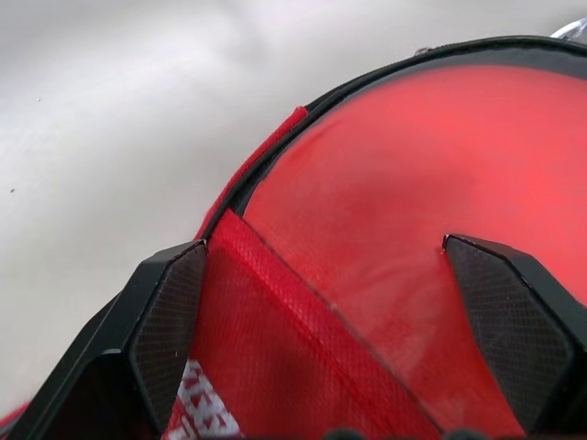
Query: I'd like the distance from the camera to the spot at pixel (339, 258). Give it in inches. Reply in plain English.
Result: Along the camera's viewing axis, the spot at pixel (339, 258) is 4.1 in out.
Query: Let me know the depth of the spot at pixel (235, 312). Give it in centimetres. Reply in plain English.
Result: In camera coordinates, the spot at pixel (235, 312) has a depth of 9.7 cm.
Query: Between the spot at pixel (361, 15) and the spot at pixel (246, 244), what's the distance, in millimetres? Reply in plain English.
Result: Straight-line distance, the spot at pixel (361, 15) to the spot at pixel (246, 244): 175 mm.
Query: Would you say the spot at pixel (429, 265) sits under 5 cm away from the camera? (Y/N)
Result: N
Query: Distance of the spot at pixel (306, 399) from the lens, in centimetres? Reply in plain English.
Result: In camera coordinates, the spot at pixel (306, 399) has a depth of 8.5 cm.
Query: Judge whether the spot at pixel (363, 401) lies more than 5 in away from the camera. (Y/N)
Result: N
